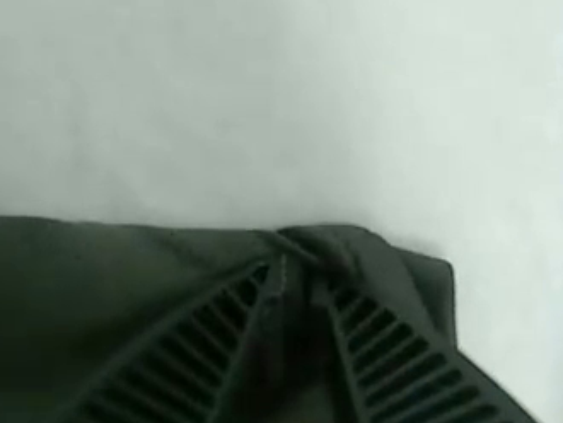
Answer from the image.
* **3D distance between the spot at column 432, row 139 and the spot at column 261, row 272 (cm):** 3.5
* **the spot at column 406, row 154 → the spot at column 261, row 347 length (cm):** 3.7
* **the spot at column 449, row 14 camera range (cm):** 10.8
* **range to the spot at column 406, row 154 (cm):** 11.5
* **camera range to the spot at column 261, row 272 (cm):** 12.5
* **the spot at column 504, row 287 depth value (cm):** 11.9
